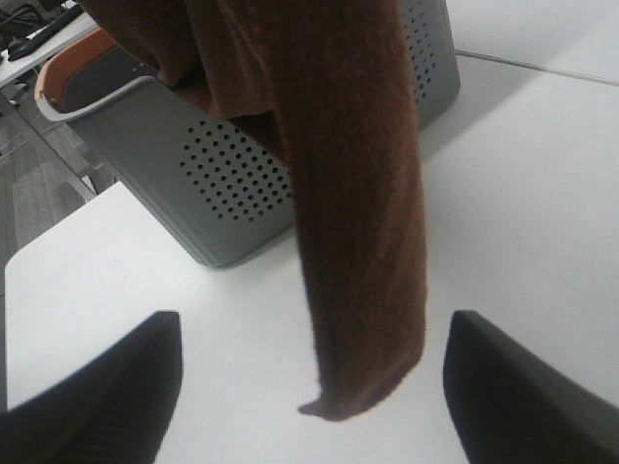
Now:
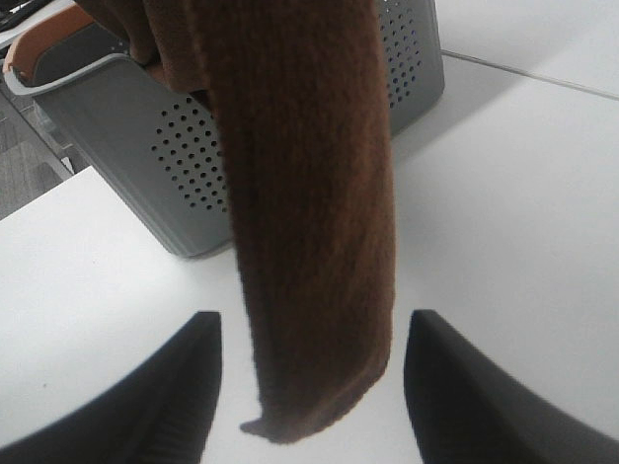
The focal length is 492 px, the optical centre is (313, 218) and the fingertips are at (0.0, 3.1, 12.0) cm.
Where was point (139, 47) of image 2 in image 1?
[169, 71]
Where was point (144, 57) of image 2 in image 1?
[173, 80]
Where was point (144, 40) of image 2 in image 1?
[174, 64]
